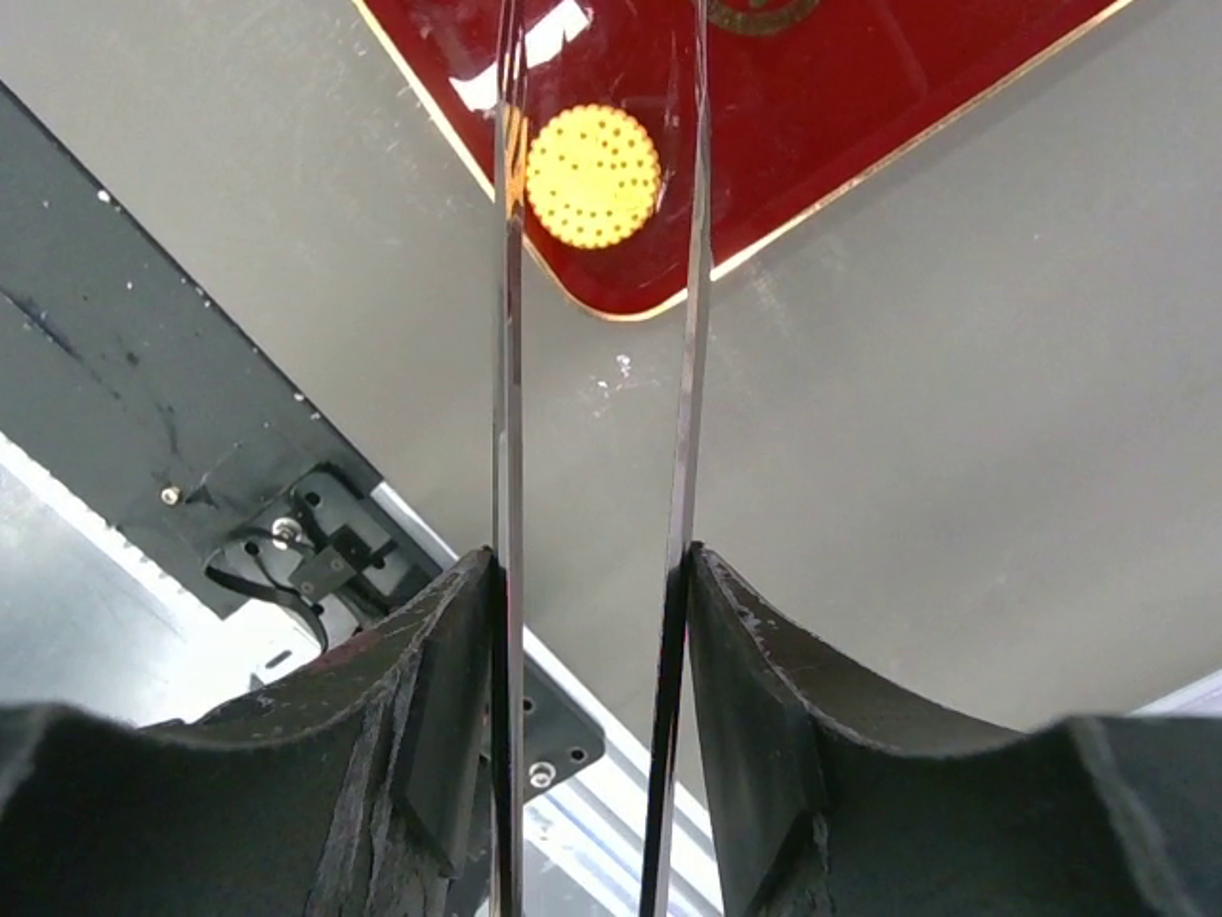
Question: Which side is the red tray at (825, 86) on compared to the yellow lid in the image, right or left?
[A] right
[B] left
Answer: A

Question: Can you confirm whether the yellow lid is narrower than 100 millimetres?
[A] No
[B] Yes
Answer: B

